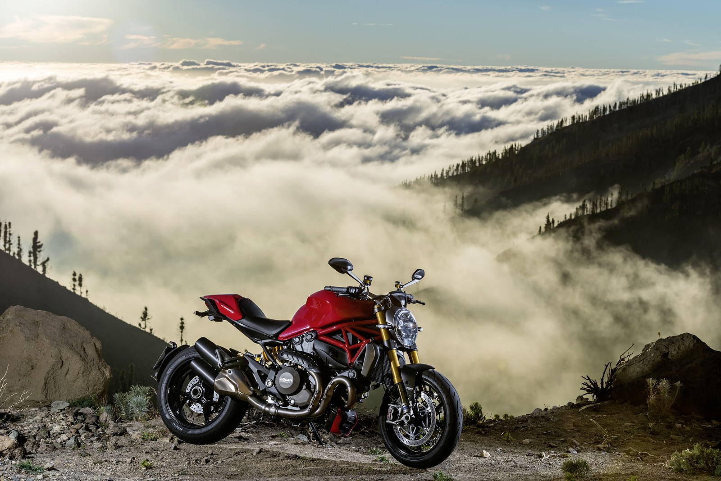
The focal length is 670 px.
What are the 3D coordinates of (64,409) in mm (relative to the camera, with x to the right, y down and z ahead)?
(-3895, 2225, 8773)

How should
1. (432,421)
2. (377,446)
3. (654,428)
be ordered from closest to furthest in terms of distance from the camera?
1. (432,421)
2. (377,446)
3. (654,428)

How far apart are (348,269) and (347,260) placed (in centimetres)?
10

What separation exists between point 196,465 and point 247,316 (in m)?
1.65

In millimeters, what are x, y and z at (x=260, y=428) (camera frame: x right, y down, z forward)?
(-1268, 2390, 8477)

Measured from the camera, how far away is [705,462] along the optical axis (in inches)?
317

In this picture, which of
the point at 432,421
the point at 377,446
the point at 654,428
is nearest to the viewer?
the point at 432,421

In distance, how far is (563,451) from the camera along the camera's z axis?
31.0ft

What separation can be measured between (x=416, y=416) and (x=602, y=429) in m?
5.42

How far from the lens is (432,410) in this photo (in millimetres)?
6203

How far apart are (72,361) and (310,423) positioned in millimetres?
4330

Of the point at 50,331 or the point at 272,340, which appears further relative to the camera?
the point at 50,331

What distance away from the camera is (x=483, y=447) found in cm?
936

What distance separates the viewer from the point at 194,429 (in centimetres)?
762

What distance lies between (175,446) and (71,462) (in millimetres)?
1089

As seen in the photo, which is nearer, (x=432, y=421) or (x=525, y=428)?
(x=432, y=421)

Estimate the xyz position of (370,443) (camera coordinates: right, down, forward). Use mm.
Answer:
(123, 2591, 8500)

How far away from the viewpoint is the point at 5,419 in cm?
831

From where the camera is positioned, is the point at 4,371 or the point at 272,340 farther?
the point at 4,371

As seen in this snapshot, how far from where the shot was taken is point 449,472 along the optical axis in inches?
292

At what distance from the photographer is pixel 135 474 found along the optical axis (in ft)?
22.0

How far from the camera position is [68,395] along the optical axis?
9.36m

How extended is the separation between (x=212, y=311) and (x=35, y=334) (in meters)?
3.51
